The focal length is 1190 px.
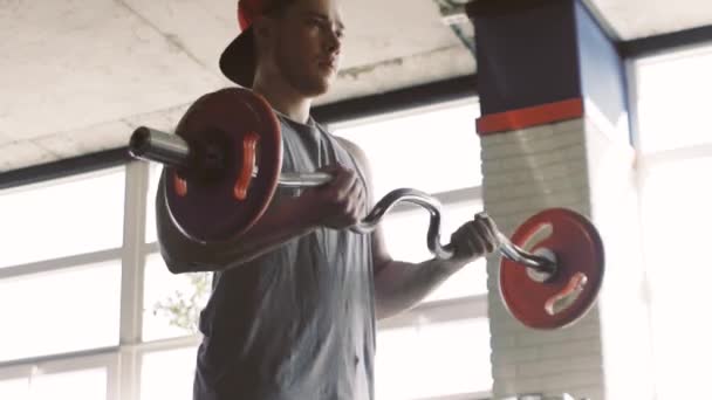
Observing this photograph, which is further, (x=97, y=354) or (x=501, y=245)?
(x=97, y=354)

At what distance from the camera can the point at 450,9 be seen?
598 cm

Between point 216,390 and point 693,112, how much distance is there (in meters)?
4.96

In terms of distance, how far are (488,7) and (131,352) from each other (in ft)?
10.5

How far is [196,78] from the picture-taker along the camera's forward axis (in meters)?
6.96

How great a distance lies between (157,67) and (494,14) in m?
2.04

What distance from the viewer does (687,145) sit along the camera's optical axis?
6.20 meters

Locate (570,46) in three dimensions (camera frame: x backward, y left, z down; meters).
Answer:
(-5.64, -1.02, -0.73)

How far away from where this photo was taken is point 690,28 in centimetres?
630

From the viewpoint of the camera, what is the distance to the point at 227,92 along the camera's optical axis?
64.6 inches

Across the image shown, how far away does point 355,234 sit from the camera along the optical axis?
2.08 metres

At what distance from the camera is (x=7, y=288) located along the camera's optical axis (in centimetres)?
809

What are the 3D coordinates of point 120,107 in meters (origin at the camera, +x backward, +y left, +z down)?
(-7.31, 1.45, -0.57)

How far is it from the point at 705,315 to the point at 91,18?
349 centimetres

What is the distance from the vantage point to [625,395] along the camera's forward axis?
544 centimetres

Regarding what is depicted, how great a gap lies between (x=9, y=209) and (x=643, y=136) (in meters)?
4.50

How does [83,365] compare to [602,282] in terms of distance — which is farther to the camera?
[83,365]

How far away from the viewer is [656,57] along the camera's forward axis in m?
6.45

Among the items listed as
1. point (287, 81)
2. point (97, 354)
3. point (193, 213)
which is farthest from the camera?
point (97, 354)

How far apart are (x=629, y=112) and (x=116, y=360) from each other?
350 cm

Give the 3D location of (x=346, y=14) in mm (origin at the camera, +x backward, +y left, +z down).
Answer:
(-6160, 51, -960)

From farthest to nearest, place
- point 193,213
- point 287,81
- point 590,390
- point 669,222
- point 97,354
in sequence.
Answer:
point 97,354 → point 669,222 → point 590,390 → point 287,81 → point 193,213
